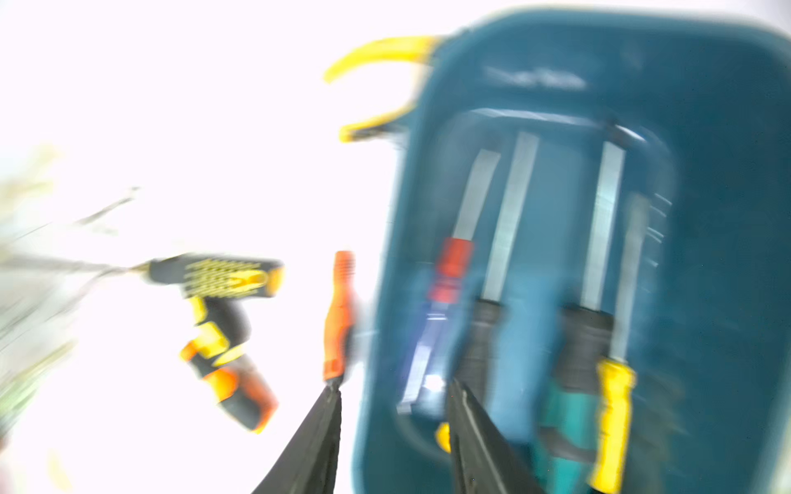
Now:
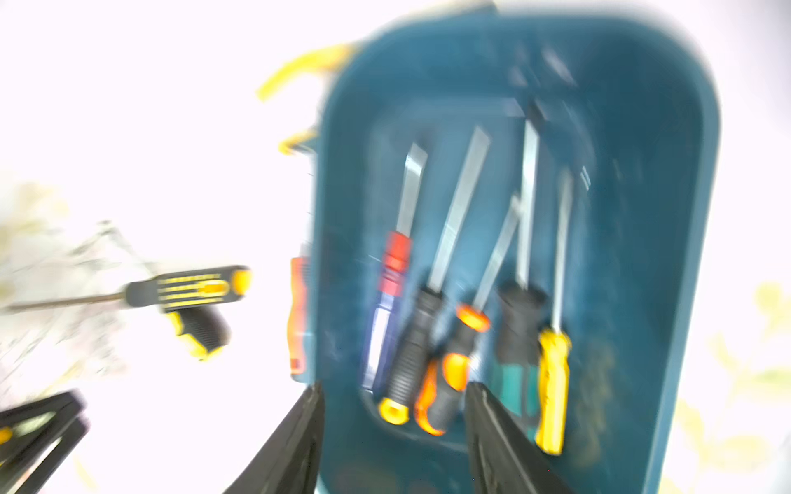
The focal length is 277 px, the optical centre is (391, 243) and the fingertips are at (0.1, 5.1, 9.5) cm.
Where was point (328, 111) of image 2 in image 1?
[428, 92]
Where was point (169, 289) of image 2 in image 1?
[199, 270]
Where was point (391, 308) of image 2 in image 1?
[444, 317]
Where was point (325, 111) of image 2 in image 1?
[424, 91]
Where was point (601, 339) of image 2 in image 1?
[668, 370]
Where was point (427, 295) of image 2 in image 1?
[485, 307]
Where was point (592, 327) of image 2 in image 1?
[659, 358]
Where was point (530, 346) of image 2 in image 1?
[597, 374]
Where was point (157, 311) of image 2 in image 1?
[179, 292]
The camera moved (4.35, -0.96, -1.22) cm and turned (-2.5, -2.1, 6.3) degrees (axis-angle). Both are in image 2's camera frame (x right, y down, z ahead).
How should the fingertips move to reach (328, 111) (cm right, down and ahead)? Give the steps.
In image 1: (428, 92)
Lens distortion: small
With the camera's turn undone = (428, 92) rotated by (2.5, 2.1, -6.3) degrees = (421, 71)
Shift in x = 421 - 328 = 93 px
Pixels from centre = 421 - 391 = 30 px
Depth = (focal length * move right - pixels from centre * move ahead) / shift = (277 * 4.35 - 30 * (-1.22)) / 93 = (1204.95 - (-36.6)) / 93 = 1241.55 / 93 = 13.3 cm
Right of the camera ≈ -3.0 cm
Down from the camera ≈ -5.9 cm
Offset = (right, down, depth) - fingertips = (-3.0, -5.9, 13.3) - (0.1, 5.1, 9.5) = (-3.1, -11.0, 3.8) cm
Between the fingers? no
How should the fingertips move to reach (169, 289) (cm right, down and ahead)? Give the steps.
In image 1: (199, 270)
Lens distortion: small
With the camera's turn undone = (199, 270) rotated by (2.5, 2.1, -6.3) degrees = (218, 277)
Shift in x = 218 - 169 = 49 px
Pixels from centre = 218 - 391 = -173 px
Depth = (focal length * move right - pixels from centre * move ahead) / shift = (277 * 4.35 - (-173) * (-1.22)) / 49 = (1204.95 - 211.06) / 49 = 993.89 / 49 = 20.3 cm
Right of the camera ≈ -16.3 cm
Down from the camera ≈ 3.1 cm
Offset = (right, down, depth) - fingertips = (-16.3, 3.1, 20.3) - (0.1, 5.1, 9.5) = (-16.4, -2.0, 10.8) cm
Between the fingers? no
